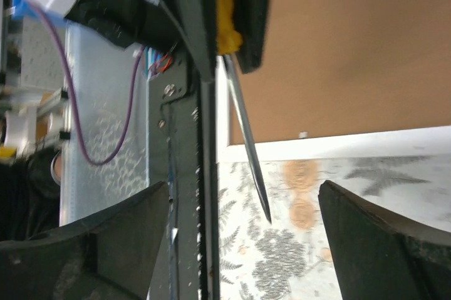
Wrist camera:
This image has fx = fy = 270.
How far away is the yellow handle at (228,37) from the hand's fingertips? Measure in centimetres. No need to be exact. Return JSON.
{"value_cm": 8}
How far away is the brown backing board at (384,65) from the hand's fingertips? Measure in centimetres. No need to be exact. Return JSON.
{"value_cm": 14}
